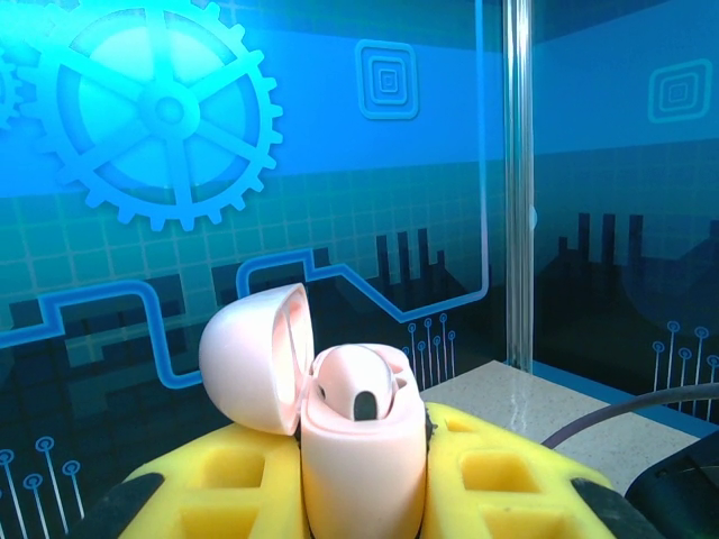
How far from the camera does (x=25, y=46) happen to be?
1.468 feet

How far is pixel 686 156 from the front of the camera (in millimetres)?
614

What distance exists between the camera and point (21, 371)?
47.7cm

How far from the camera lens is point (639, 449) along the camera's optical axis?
0.587m

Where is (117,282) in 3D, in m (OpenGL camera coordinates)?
(-0.289, -0.016, -0.518)

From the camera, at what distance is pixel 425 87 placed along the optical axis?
2.363 feet

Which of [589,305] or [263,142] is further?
[589,305]

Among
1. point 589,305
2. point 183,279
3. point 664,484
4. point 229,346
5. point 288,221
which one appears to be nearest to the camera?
point 229,346

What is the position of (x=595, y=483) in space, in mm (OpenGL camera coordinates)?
(33, -30, -60)

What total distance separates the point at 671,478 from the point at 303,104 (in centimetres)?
58.4

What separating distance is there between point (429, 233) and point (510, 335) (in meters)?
0.311

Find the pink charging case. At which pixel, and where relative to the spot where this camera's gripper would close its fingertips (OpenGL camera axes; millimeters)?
(360, 473), offset (-1, 3, 27)

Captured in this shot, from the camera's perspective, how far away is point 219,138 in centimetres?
56.1

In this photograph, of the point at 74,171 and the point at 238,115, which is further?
the point at 238,115

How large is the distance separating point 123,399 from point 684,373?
0.804 metres

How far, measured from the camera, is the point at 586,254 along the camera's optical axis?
30.16 inches

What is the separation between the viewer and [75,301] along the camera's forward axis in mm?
498

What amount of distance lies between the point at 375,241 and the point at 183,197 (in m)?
0.299
